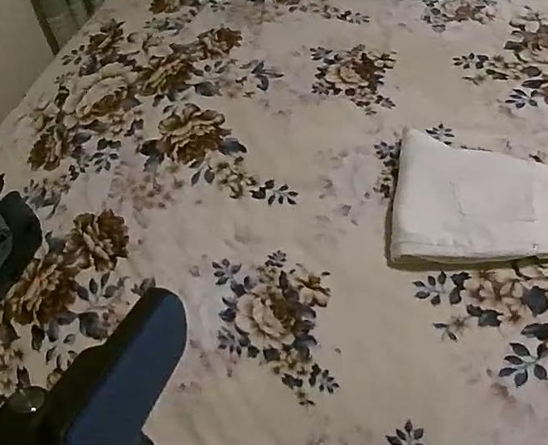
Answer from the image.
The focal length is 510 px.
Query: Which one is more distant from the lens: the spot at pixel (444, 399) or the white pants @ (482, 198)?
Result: the white pants @ (482, 198)
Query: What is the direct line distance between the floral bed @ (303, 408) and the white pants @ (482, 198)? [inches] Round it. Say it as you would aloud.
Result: sixteen inches
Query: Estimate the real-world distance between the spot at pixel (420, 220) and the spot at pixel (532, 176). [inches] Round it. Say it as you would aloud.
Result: eight inches
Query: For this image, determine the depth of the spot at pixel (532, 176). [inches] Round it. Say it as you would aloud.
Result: twenty-nine inches
